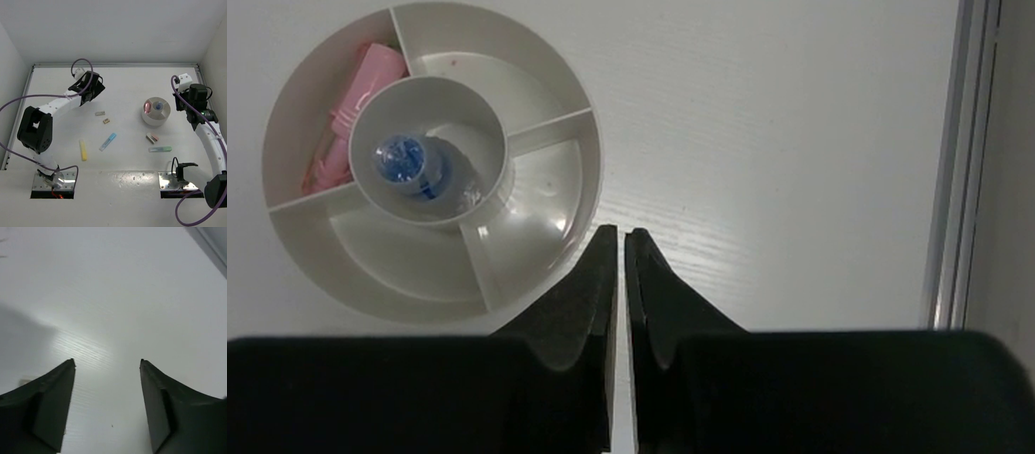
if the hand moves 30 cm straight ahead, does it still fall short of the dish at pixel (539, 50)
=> No
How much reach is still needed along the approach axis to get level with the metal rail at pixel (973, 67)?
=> 25.3 cm
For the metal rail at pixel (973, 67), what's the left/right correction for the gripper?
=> 27.3 cm right
